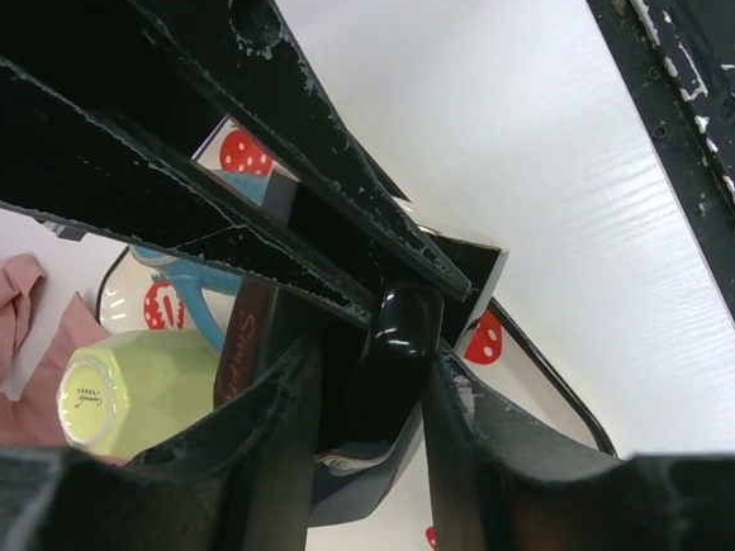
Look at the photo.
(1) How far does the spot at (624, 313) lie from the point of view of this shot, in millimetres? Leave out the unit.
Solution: 275
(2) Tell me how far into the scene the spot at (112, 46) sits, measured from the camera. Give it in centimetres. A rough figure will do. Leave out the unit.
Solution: 9
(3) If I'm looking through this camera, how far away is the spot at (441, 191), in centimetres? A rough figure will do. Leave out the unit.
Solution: 33
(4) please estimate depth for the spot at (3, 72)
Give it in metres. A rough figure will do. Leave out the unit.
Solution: 0.07
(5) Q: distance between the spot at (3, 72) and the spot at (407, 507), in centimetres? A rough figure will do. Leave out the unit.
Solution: 31
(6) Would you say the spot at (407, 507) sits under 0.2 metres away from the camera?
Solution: Nope
